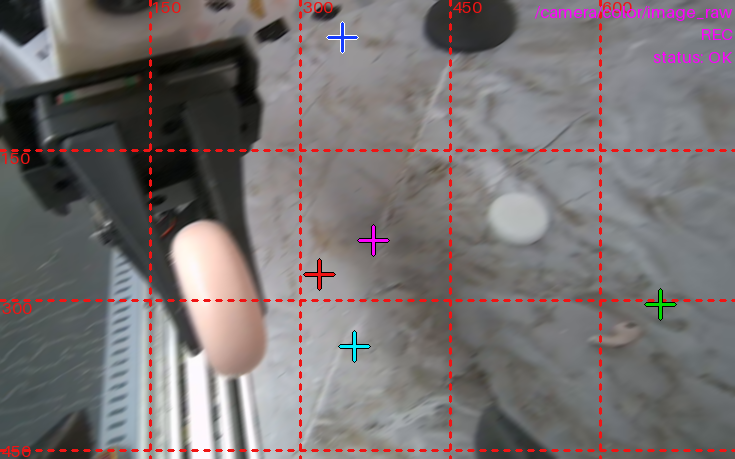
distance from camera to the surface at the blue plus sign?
59.2 centimetres
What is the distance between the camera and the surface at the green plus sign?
37.6 centimetres
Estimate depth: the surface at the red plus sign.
40.1 centimetres
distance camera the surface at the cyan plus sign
36.4 centimetres
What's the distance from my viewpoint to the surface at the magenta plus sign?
41.7 centimetres
